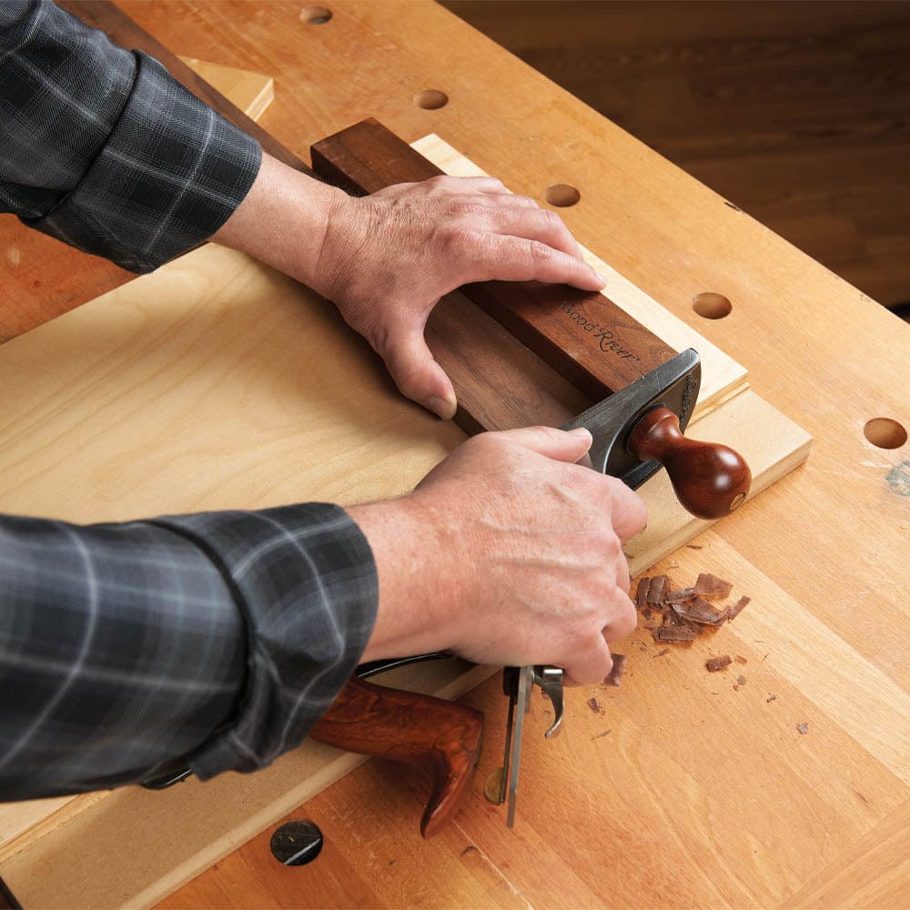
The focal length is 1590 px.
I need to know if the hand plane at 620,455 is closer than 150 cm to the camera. Yes
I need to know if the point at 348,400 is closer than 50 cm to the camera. No
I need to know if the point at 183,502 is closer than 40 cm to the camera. No
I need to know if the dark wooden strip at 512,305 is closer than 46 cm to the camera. No
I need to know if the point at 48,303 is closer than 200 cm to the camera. Yes
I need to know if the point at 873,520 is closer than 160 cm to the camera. Yes
